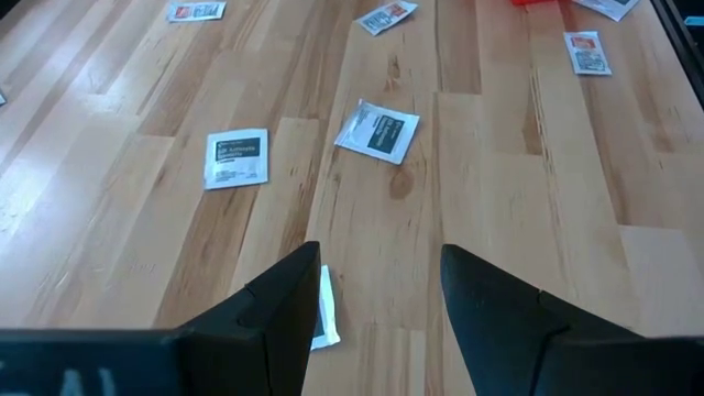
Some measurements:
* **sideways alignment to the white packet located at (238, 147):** 110 millimeters left
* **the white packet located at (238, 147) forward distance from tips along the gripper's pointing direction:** 202 millimeters
